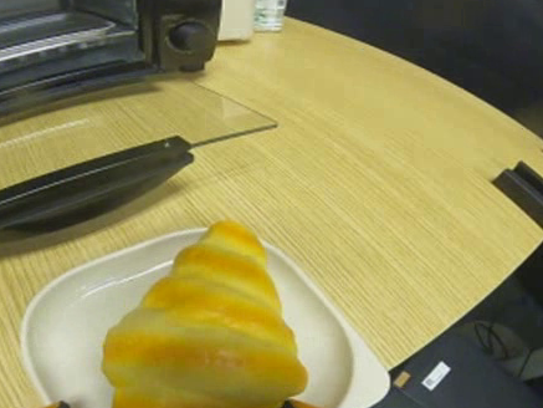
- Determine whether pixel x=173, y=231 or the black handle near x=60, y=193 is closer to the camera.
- the black handle near x=60, y=193
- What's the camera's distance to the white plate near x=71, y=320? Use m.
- ~0.187 m
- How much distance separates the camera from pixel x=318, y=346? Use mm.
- ~203 mm
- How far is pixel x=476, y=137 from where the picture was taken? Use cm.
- ~44.5 cm
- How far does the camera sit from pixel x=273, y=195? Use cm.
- ~28.2 cm
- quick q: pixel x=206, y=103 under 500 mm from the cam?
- yes
